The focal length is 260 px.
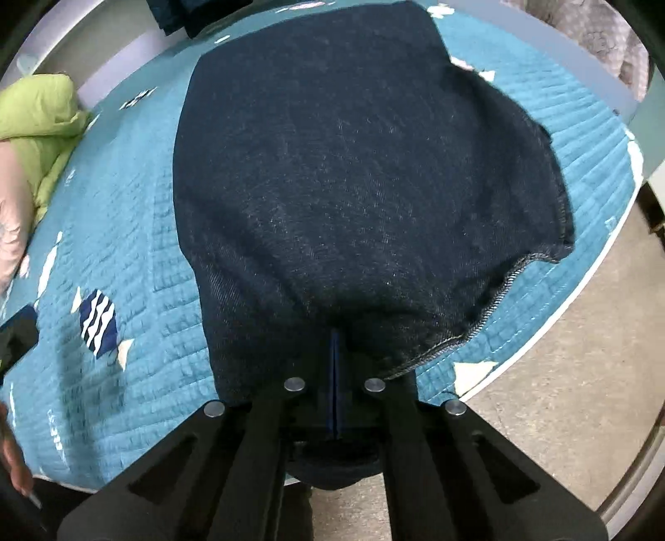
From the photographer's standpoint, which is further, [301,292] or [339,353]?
[301,292]

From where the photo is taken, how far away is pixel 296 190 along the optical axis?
138 millimetres

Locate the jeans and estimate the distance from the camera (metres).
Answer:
(353,167), 0.139 metres

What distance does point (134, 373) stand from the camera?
5.29 inches

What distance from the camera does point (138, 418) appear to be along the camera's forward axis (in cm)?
12.3

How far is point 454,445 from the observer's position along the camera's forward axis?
0.050 meters

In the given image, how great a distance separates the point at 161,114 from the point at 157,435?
366 millimetres

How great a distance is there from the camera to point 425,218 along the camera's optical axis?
4.96 inches

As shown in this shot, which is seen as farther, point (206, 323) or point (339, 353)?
point (206, 323)

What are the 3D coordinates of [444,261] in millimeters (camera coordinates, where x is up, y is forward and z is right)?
(6, 120, 56)

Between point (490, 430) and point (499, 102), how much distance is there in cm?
21.8

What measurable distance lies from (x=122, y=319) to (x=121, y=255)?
6.1cm

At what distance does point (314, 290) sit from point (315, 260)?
0.014 meters

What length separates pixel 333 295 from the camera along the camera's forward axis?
0.120 metres

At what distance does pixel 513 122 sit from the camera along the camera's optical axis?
0.429 ft

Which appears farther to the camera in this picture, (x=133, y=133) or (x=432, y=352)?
(x=133, y=133)

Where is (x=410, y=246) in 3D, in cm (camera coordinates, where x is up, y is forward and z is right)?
(1.3, 12.3, 3.9)

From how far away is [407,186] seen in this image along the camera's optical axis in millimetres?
132
